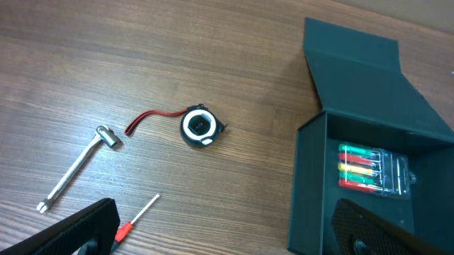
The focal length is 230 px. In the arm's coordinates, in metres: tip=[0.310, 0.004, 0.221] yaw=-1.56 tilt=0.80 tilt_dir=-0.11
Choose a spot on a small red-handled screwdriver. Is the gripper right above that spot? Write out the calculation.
Small red-handled screwdriver: pixel (123, 231)
Where the gripper would land: (204, 209)
Error right in the image ~ -0.100 m
Error up in the image ~ -0.028 m
Image right, in the arm's axes = (cos(yaw), sin(yaw)) = (cos(-1.56), sin(-1.56)) = (0.011, -1.000)
Image up, in the arm's axes = (-sin(yaw), cos(yaw)) = (1.000, 0.011)
Move = error right * image right + error up * image up = -0.100 * (0.011, -1.000) + (-0.028) * (1.000, 0.011) = (-0.029, 0.100) m
New position = tip + move = (0.310, 0.004) + (-0.029, 0.100) = (0.281, 0.104) m
Length of the move = sqrt((-0.029)**2 + 0.100**2) = 0.104 m
Lined up (within 0.02 m)? 0.104 >= 0.02, so no
